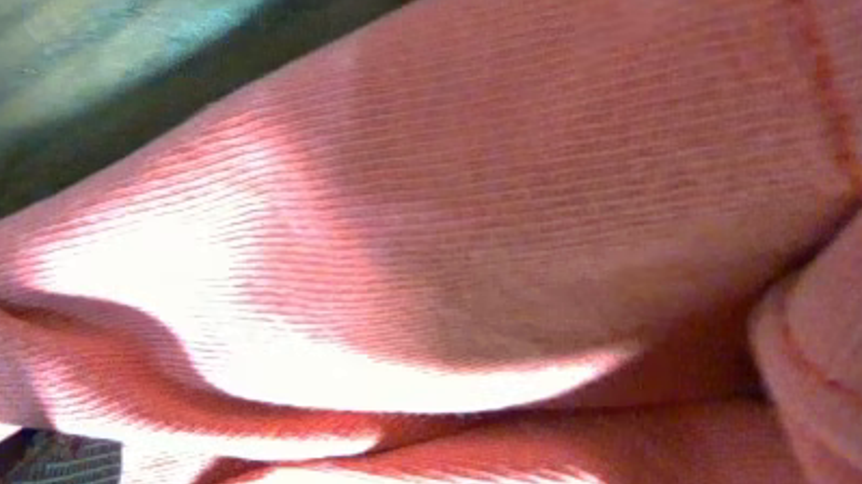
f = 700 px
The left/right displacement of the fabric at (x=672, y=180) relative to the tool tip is twenty-four millimetres right.
